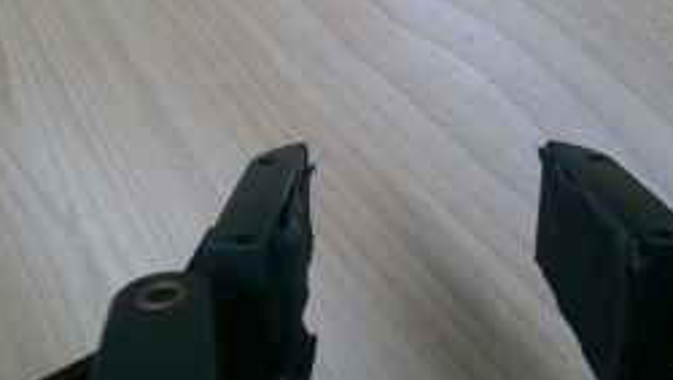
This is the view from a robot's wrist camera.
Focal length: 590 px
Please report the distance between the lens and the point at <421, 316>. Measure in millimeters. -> Close to 141 millimeters.
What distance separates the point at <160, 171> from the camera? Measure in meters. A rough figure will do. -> The point at <160, 171> sits about 0.17 meters away.
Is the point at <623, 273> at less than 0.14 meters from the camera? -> yes
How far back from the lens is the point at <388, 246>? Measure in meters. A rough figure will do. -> The point at <388, 246> sits about 0.15 meters away.
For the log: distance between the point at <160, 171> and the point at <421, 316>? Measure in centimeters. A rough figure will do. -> They're about 8 centimeters apart.
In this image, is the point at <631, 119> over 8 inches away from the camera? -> no
